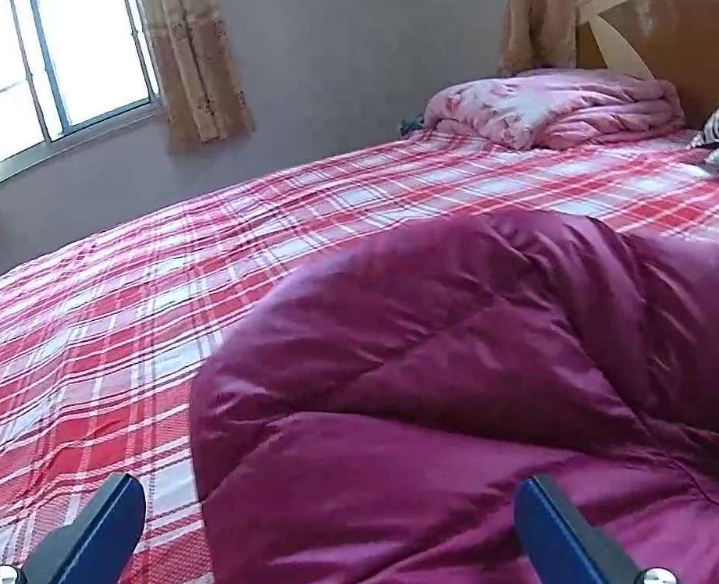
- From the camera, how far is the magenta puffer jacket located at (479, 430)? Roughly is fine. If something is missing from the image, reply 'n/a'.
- Seen from the camera, the magenta puffer jacket located at (479, 430) lies at a depth of 15 centimeters.
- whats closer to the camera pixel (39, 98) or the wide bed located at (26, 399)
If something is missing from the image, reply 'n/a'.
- In the comparison between pixel (39, 98) and the wide bed located at (26, 399), the closer to the camera is the wide bed located at (26, 399).
